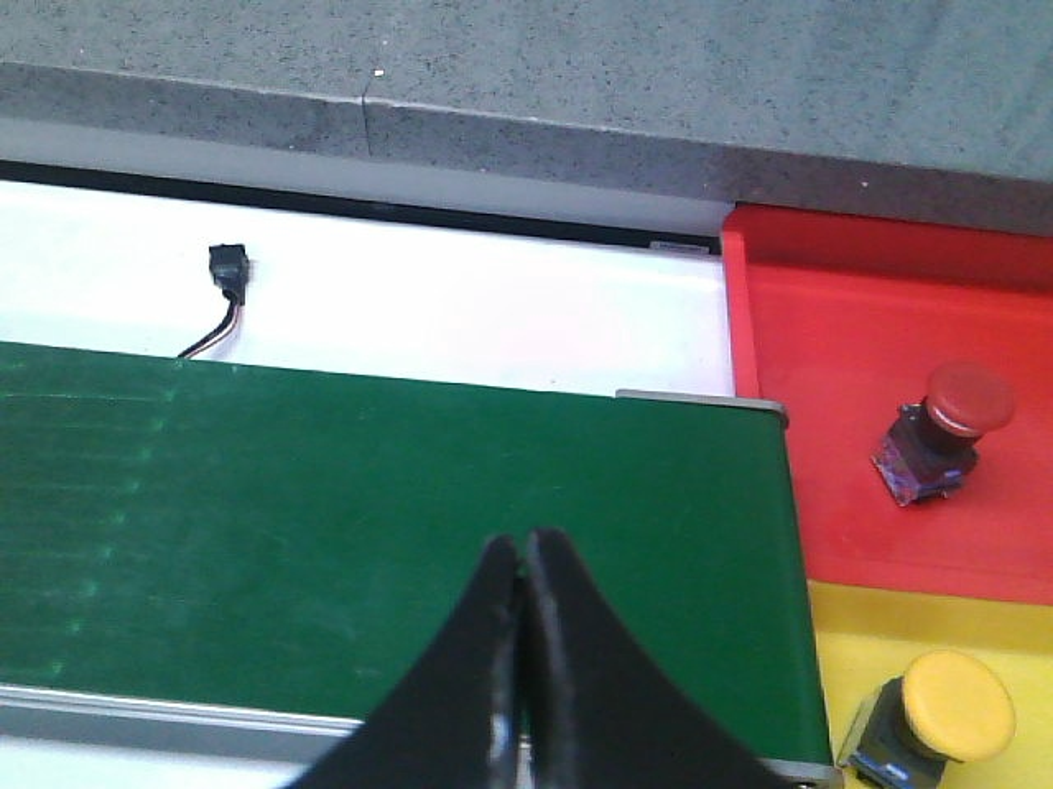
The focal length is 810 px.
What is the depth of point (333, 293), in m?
0.49
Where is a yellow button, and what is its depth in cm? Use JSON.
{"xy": [956, 702], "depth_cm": 28.5}
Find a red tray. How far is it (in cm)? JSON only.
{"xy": [849, 304], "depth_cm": 50.5}
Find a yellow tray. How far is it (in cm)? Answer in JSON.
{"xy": [872, 632], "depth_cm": 37.3}
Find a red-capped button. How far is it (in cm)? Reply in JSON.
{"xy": [971, 401], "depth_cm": 36.8}
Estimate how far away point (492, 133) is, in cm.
45.7
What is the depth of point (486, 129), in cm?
45.6
